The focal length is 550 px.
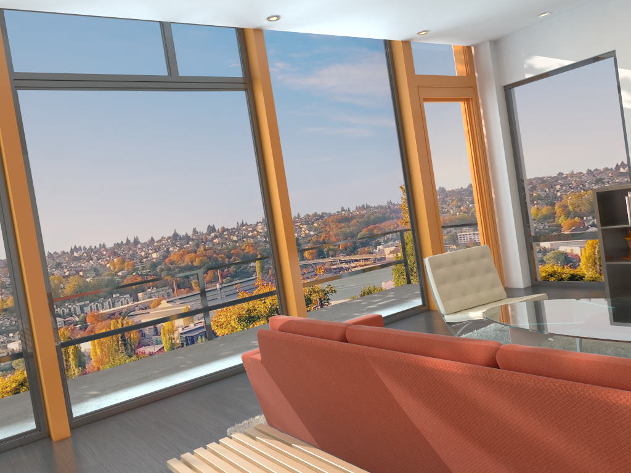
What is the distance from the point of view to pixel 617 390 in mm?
1358

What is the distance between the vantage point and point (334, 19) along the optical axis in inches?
205

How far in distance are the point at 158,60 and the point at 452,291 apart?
323 cm

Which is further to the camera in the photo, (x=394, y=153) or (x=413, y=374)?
(x=394, y=153)

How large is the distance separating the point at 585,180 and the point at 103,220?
5.21 meters

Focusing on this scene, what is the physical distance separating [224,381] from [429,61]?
14.6 feet

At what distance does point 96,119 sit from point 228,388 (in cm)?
247

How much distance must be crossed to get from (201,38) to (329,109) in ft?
5.01

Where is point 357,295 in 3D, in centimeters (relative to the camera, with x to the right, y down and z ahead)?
(45, 69, 591)

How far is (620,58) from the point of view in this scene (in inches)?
226

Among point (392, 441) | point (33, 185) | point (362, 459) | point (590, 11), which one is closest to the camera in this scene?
point (392, 441)

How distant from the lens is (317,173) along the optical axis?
5701 mm

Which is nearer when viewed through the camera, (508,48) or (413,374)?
(413,374)

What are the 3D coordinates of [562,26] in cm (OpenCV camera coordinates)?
(280, -233, 619)

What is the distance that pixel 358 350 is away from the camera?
2.15 m

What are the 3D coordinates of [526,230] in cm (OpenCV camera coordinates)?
(270, -2, 699)

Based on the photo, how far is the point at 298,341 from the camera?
2490mm

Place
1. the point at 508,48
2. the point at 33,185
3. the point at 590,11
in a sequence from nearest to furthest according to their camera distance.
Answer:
the point at 33,185 → the point at 590,11 → the point at 508,48

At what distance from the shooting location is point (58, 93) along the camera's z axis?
14.1 ft

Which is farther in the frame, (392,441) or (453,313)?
(453,313)

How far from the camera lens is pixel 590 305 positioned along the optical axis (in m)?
3.64

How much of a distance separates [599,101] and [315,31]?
3253mm

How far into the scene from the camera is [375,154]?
6190 mm
